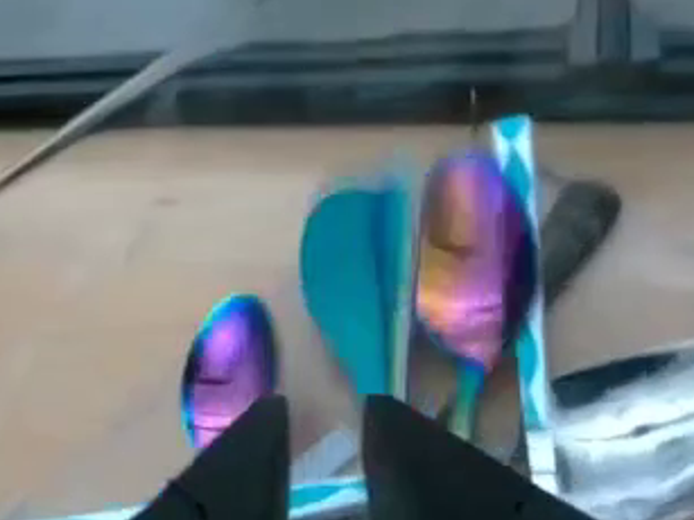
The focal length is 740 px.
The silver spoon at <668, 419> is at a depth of 18.1 centimetres.
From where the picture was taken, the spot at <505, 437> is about 18.3 centimetres away.
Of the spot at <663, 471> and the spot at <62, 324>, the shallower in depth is the spot at <663, 471>.
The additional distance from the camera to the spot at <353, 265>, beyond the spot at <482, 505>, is 10.6 centimetres.
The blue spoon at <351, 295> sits 17.7 centimetres from the camera.
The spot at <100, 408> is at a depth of 21.1 centimetres.
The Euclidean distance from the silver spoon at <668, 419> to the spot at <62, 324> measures 18.0 centimetres.
